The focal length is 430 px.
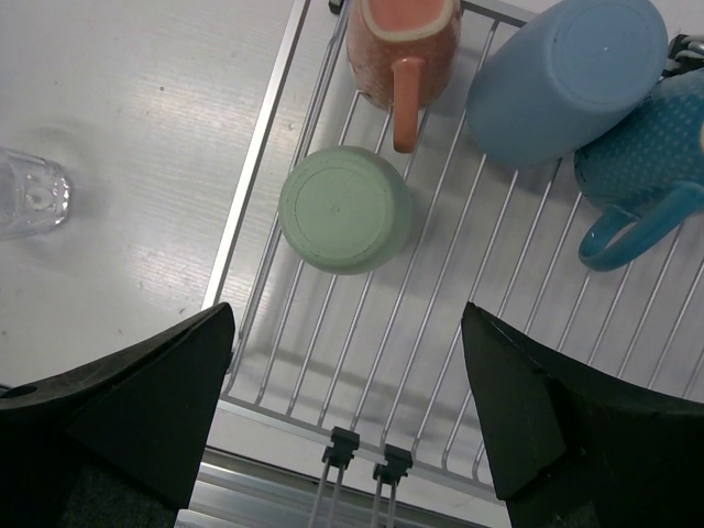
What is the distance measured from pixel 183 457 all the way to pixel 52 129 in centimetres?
35.4

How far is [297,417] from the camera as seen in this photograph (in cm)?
36.4

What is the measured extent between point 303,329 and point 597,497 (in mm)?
302

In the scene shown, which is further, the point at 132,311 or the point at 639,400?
the point at 132,311

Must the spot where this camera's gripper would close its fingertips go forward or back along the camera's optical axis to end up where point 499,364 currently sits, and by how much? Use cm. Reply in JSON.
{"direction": "back", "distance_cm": 4.1}

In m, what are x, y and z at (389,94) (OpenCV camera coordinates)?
(0.017, -0.096, 0.247)

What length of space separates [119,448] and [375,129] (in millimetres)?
295

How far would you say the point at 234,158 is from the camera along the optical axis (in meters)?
0.344

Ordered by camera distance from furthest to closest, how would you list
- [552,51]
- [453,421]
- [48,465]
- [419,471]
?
[453,421] → [419,471] → [552,51] → [48,465]

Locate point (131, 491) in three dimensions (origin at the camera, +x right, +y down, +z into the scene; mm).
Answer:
(-46, 46, 86)

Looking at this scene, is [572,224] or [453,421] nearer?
[572,224]

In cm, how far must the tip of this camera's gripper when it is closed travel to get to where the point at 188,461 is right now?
6.4

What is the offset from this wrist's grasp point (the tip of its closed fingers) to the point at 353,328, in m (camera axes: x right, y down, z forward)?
(-0.001, 0.036, 0.202)

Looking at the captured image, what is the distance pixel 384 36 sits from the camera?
200 millimetres

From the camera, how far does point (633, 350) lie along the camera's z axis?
0.339m

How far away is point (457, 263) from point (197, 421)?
0.848 ft

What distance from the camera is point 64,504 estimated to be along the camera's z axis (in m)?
0.070

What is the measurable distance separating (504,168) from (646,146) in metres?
0.126

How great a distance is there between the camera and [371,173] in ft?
0.621

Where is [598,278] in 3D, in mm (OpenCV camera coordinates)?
(187, 14, 338)

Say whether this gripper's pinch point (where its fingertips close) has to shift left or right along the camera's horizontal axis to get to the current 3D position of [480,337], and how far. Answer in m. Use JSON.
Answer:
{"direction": "right", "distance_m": 0.040}

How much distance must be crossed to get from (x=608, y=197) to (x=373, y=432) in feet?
0.825

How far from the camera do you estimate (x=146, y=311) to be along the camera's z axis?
362 millimetres

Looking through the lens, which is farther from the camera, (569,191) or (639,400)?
(569,191)

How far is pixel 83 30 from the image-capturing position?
34.0 cm

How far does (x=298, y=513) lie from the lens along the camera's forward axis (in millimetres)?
372

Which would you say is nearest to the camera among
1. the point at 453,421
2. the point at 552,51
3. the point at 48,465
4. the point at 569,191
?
the point at 48,465
